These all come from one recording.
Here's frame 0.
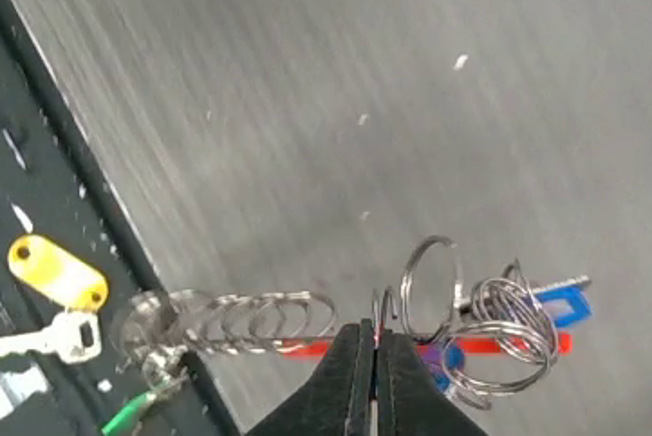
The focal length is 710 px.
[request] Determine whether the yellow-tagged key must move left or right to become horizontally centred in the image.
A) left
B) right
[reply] B
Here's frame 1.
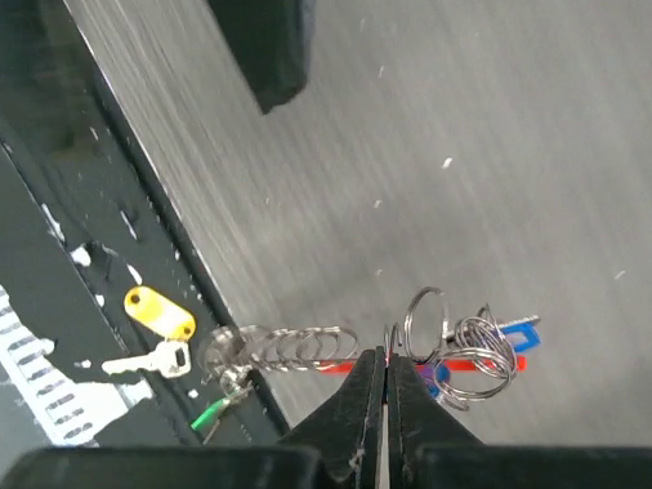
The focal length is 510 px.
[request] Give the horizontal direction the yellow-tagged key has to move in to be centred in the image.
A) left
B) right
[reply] B
